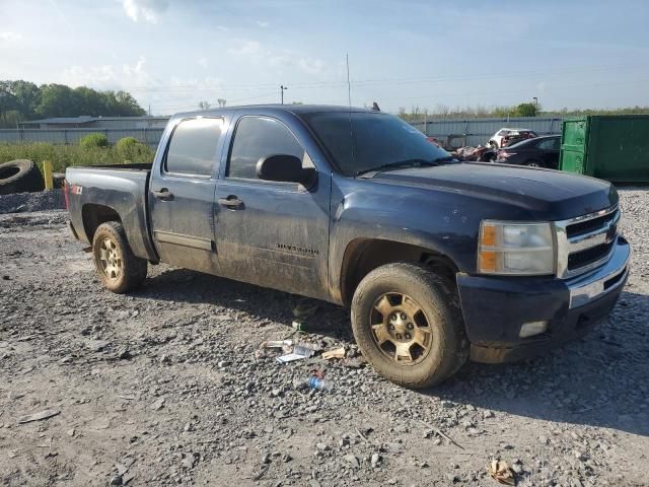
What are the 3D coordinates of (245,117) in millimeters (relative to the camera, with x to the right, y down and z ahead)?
(-648, -1041, 4691)

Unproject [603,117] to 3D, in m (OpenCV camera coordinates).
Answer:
(6.99, -3.16, 14.23)

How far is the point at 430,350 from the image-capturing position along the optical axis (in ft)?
11.7

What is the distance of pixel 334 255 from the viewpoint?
396 centimetres

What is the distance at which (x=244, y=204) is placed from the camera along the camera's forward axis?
4.47 m

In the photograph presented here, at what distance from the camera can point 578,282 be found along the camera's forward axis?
337cm

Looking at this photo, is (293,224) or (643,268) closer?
(293,224)

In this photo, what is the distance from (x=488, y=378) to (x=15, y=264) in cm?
635

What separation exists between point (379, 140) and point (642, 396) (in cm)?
254

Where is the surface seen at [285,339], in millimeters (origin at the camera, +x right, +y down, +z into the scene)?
(-320, 786, 4664)

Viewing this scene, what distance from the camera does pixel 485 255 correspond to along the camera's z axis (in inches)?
129

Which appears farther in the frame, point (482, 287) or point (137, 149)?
point (137, 149)

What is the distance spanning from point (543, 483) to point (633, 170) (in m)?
13.5

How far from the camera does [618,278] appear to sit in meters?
3.83

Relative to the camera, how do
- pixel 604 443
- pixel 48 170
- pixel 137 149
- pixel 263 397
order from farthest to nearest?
pixel 137 149 > pixel 48 170 > pixel 263 397 > pixel 604 443

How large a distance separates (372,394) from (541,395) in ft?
3.55

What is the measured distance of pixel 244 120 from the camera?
469 centimetres

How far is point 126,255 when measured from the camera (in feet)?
19.0

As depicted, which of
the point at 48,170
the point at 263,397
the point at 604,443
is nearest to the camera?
the point at 604,443

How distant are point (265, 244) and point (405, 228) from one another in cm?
127

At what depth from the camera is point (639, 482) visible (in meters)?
2.79

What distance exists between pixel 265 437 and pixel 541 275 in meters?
1.84
